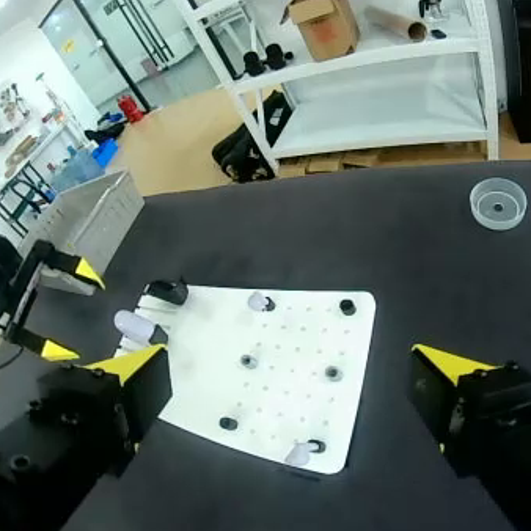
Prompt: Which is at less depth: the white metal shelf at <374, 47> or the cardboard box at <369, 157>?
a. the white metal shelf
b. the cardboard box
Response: a

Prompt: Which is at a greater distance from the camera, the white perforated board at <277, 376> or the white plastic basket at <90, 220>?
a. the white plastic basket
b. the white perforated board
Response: a

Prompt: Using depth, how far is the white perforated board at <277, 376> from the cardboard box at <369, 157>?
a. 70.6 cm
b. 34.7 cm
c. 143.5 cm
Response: c

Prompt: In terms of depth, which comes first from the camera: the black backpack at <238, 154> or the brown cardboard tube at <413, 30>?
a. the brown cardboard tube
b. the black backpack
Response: a

